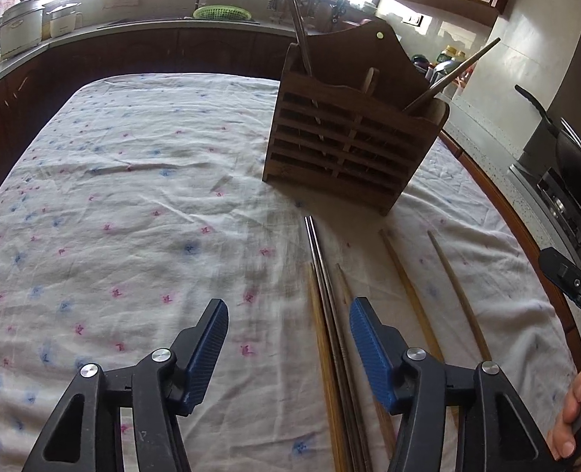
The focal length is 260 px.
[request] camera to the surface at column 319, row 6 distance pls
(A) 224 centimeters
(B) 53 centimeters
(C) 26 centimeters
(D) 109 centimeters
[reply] D
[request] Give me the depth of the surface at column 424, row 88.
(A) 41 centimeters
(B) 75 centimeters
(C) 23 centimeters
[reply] C
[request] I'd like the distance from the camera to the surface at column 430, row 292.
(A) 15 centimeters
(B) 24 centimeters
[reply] B
